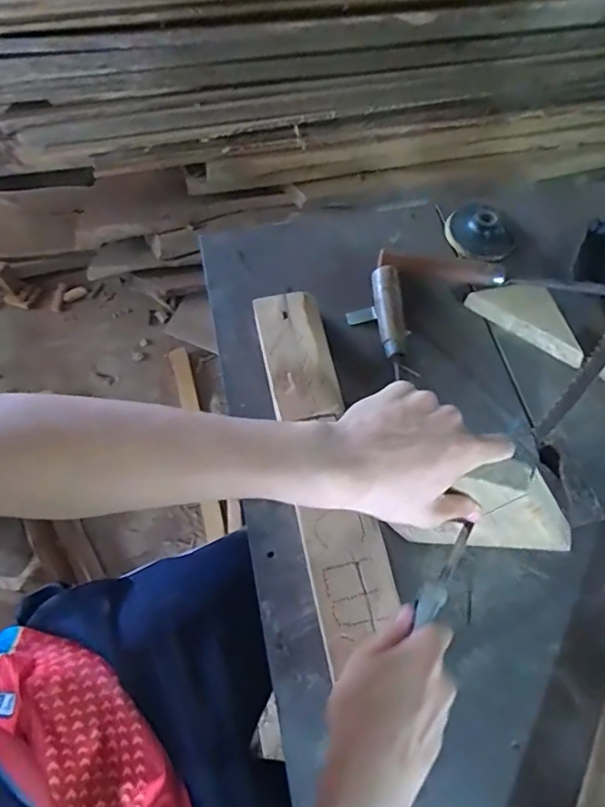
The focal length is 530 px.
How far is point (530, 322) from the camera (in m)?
0.62
